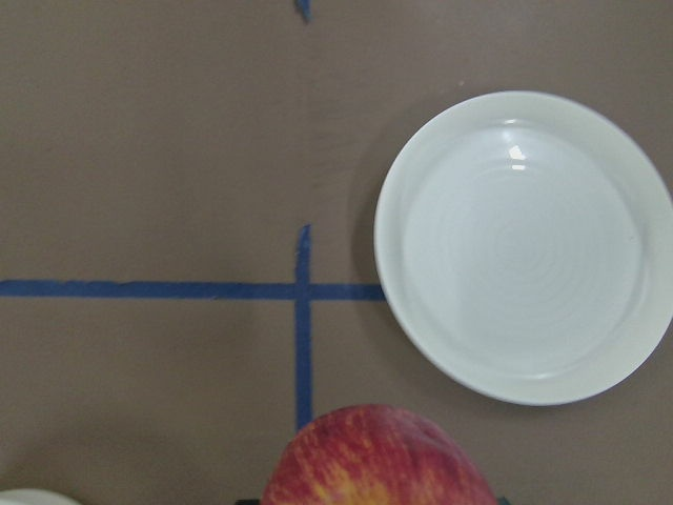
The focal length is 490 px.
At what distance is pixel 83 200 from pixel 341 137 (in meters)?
0.157

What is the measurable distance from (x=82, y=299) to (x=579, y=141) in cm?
31.5

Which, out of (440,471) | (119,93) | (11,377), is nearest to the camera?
(440,471)

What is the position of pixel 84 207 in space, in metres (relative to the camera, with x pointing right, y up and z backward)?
(-0.147, 0.027, -0.284)

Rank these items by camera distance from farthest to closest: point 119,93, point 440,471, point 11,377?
point 119,93 > point 11,377 > point 440,471

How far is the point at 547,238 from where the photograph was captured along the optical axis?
0.302 meters

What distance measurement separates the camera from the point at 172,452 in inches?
10.82

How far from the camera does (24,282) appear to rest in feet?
0.910

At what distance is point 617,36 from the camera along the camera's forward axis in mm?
327

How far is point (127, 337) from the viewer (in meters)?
0.279

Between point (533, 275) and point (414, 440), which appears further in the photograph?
point (533, 275)

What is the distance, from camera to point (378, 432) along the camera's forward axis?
0.476ft

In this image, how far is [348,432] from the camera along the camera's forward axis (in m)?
0.146

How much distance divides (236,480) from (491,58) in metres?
0.303

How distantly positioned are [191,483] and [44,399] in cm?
9.5

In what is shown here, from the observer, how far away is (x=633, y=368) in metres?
0.287

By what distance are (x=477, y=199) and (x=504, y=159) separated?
31mm

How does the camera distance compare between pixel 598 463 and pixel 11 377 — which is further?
pixel 598 463

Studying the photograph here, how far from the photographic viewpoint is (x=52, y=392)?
0.895 feet

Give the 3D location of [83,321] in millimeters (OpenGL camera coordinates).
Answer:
(-144, -38, -278)

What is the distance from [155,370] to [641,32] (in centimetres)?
38.3

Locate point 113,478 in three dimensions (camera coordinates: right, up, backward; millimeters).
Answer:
(-124, -124, -271)
